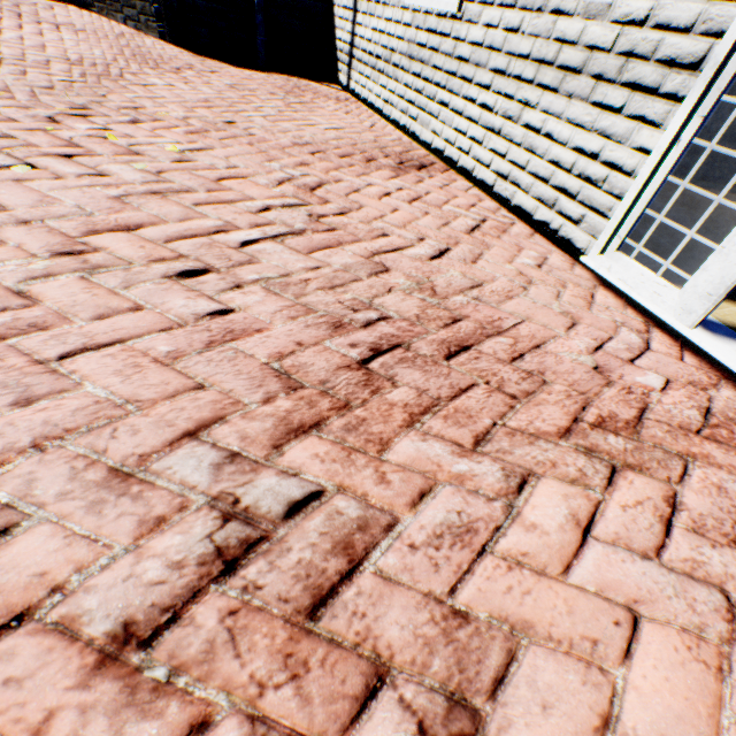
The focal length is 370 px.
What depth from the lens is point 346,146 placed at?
11.3ft

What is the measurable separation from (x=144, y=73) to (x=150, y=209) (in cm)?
327

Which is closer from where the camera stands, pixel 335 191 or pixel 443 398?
pixel 443 398

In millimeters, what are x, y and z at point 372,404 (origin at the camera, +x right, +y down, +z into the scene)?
(14, 127, 1294)

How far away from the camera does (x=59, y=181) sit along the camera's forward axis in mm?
1988

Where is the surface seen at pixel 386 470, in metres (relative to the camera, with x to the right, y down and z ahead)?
(0.06, 0.31, 1.12)

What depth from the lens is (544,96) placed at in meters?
2.45

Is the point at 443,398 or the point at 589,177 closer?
the point at 443,398

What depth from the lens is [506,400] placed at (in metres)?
1.43

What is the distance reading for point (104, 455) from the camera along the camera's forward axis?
1.00 meters

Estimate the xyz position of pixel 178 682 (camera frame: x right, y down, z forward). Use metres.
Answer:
(-0.37, 0.61, 0.71)

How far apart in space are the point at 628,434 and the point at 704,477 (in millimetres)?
270

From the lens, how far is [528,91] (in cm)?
256

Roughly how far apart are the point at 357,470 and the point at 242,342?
668 mm

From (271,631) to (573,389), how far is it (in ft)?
4.59

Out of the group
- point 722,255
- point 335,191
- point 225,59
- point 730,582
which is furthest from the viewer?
point 225,59

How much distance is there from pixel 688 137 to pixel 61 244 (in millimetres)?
2970

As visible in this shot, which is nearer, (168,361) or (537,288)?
(168,361)

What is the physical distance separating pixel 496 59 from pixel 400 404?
2.98 meters

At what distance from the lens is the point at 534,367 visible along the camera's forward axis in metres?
1.61

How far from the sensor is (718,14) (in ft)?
5.29

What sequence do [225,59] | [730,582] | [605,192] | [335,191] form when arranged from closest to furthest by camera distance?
1. [730,582]
2. [605,192]
3. [335,191]
4. [225,59]

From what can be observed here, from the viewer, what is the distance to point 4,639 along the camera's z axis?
710mm
